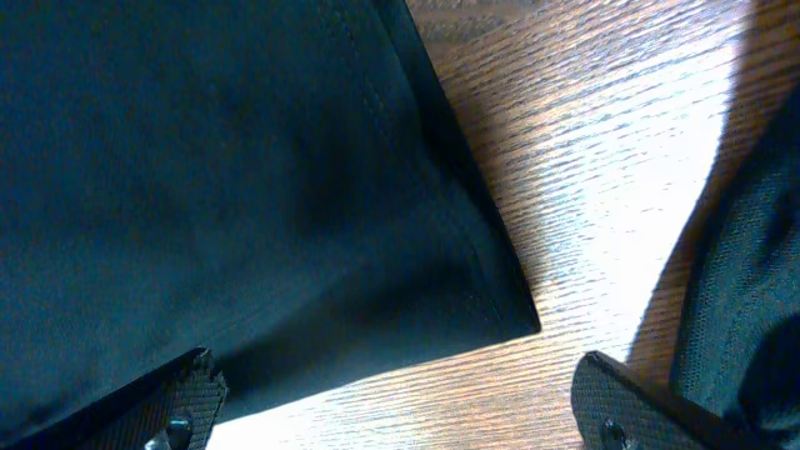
With 2.7 inches more along my pointing direction, would I still be short of the black fabric at (248, 213)? Answer: No
From the end effector's own viewpoint, up or down to point at the black fabric at (248, 213)? Answer: Up, in the image.
left or right to line up w/ the black fabric at (248, 213)? Answer: Left, I think.
